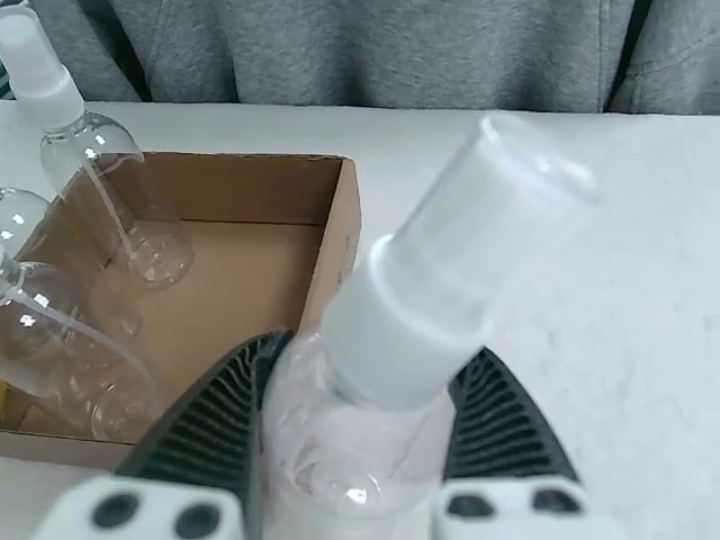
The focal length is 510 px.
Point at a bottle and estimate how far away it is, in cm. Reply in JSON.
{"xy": [88, 151], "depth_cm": 24.1}
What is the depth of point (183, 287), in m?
0.306
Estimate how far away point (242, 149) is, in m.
0.393
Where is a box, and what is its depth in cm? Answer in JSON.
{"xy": [271, 222], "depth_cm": 32.9}
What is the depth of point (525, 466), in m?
0.090
